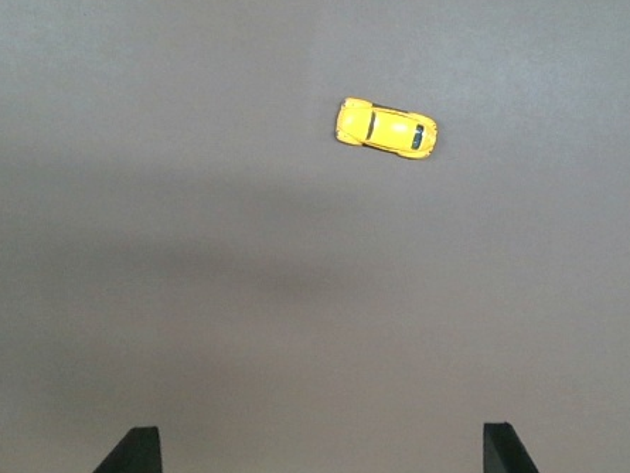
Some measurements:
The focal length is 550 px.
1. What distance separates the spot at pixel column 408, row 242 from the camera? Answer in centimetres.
Approximately 60.5 centimetres.
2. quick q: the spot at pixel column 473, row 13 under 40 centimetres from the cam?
no
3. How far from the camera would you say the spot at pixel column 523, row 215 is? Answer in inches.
I'd say 22.9 inches.
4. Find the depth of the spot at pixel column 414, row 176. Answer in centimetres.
59.0 centimetres from the camera.
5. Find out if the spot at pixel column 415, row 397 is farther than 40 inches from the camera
no
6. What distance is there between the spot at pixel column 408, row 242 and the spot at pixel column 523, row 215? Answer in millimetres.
That's roughly 129 millimetres.
